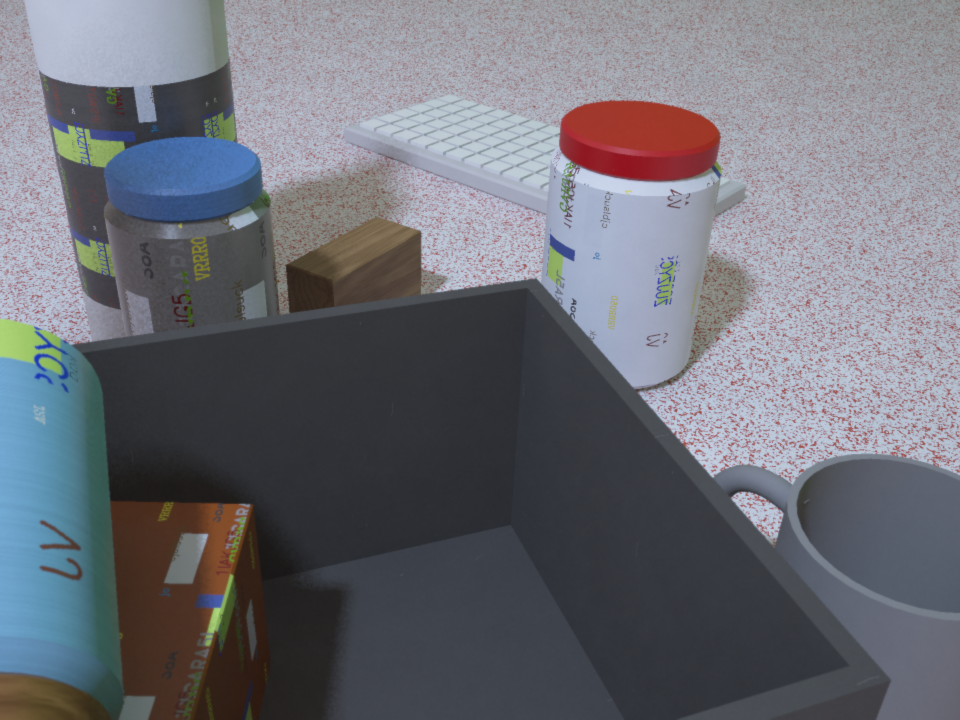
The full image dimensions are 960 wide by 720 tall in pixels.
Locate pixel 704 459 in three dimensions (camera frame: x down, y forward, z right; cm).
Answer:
(4.8, 48.3, 10.9)

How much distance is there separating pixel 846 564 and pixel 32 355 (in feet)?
0.954

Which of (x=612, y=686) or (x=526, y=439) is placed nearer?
(x=612, y=686)

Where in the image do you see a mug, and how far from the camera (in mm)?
(884, 552), 369 mm

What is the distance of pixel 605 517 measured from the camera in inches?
13.30

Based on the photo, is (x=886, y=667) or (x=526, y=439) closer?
(x=886, y=667)

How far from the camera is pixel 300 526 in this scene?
15.44 inches

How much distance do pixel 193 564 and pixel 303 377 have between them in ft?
0.273

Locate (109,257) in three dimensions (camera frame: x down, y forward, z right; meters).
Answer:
(-0.050, 0.489, -0.182)

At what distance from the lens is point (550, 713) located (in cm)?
35.1

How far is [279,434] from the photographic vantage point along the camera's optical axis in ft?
1.201

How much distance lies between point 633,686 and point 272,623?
0.139 m

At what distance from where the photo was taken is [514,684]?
0.361 m

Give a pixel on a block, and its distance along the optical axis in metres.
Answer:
[358, 268], 0.535 metres

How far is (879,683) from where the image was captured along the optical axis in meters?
0.220

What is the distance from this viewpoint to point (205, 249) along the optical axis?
16.50 inches

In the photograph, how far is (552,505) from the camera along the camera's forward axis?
383mm

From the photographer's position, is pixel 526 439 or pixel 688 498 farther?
pixel 526 439

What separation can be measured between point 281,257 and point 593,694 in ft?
1.263
